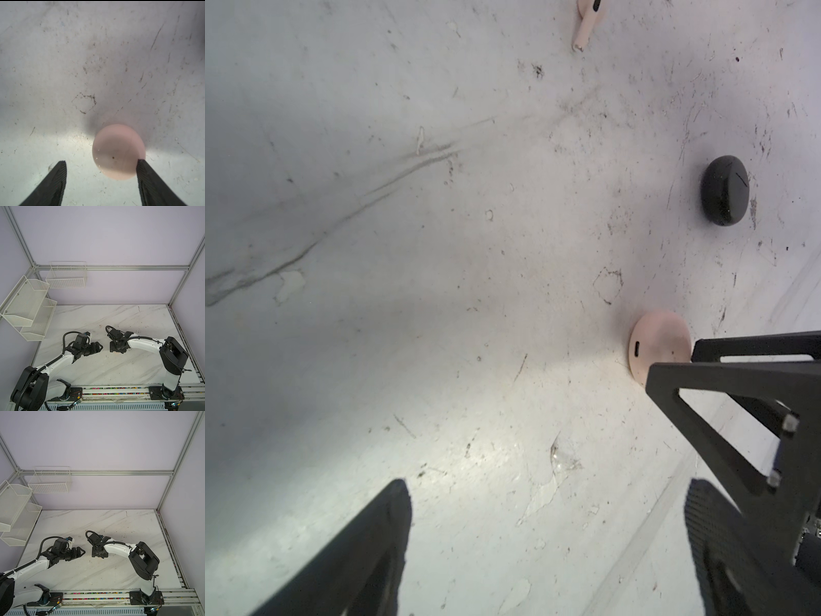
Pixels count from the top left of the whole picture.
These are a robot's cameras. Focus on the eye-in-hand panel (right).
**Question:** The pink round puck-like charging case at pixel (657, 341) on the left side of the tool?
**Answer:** no

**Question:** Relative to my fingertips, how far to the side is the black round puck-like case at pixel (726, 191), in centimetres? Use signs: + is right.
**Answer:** 12.6

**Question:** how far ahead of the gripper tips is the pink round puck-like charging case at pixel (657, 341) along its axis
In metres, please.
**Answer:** 0.131

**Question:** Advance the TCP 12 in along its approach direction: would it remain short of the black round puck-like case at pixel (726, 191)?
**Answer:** no

